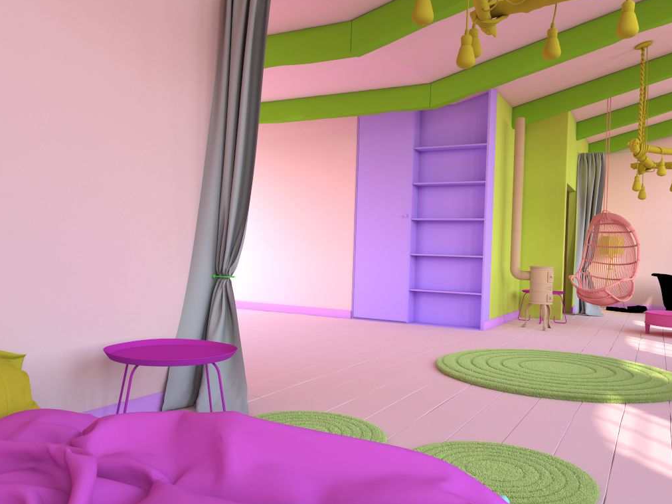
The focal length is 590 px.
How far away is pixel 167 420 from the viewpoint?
1.58 meters

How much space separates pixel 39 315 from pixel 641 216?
11.4 m

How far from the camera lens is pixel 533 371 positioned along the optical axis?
4.53m

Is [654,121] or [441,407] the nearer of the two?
[441,407]

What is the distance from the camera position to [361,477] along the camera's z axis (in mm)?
1392

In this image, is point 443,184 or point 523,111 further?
point 523,111

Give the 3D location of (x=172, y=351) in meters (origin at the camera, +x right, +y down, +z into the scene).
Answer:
(-0.78, 0.47, 2.79)

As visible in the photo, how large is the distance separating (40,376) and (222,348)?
32.2 inches

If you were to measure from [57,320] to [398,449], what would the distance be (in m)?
1.92

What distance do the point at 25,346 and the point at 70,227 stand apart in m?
0.57

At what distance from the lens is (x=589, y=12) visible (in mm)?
5897

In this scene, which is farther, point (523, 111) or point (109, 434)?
point (523, 111)

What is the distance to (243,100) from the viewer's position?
345 cm

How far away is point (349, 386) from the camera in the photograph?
406cm

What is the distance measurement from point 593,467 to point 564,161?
283 inches

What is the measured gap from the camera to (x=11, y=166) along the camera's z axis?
8.20 ft

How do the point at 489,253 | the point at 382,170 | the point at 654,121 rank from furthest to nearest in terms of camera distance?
the point at 654,121
the point at 382,170
the point at 489,253

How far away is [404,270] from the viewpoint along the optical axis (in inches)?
309

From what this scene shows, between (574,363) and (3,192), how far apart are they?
439cm

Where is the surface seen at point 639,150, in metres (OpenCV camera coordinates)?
(3.57, -1.20, 6.94)

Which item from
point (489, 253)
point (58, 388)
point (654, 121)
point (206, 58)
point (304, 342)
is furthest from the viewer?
point (654, 121)

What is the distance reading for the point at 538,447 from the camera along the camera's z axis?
286cm

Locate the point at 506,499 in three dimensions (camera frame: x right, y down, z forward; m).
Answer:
(0.60, 0.88, 2.07)
